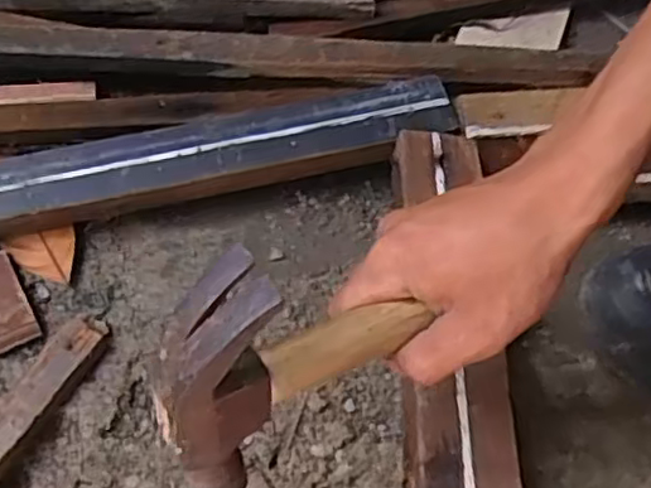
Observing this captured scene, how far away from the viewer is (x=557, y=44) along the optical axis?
805 millimetres

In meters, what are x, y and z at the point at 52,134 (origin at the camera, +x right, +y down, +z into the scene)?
(-0.229, -0.092, 0.613)

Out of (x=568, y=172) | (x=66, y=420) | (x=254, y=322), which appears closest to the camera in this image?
(x=254, y=322)

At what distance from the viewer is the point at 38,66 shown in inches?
26.33

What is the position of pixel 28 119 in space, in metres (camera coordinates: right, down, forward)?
(-0.247, -0.103, 0.604)

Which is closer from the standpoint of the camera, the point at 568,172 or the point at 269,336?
the point at 568,172

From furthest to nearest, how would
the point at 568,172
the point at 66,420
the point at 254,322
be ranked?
the point at 66,420
the point at 568,172
the point at 254,322

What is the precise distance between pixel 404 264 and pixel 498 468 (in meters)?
0.19

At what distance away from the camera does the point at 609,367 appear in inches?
23.55

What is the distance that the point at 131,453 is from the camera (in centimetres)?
53.6

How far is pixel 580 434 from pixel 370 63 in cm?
33.3

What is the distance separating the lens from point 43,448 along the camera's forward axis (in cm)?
53.5

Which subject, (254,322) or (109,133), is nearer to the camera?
(254,322)

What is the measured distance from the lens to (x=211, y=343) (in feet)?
0.96

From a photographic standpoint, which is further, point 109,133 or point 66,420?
point 109,133

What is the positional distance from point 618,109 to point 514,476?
238 mm

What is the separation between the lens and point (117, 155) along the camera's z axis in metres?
0.59

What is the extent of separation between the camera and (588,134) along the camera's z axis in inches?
13.69

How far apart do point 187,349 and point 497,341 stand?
0.14m

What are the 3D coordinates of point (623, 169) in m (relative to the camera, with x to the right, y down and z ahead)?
(0.125, -0.032, 0.337)

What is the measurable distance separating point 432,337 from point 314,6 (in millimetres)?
471

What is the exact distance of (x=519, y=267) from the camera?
34.4cm

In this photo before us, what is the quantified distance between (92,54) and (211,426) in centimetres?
43.7
